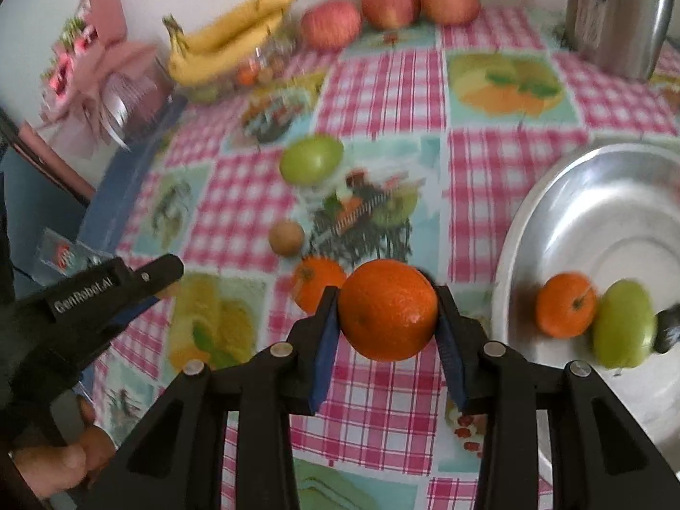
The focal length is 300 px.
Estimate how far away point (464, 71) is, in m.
0.259
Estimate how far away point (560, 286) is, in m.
0.135
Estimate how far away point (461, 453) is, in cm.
12.8
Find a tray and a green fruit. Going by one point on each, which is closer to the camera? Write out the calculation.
Tray: pixel (613, 212), depth ≈ 16.4 cm
Green fruit: pixel (308, 160), depth ≈ 21.5 cm
Comparison: 16.4 < 21.5
Answer: tray
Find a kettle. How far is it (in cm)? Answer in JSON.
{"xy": [605, 38], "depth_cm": 19.9}
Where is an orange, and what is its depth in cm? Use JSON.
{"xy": [386, 304], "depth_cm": 9.9}
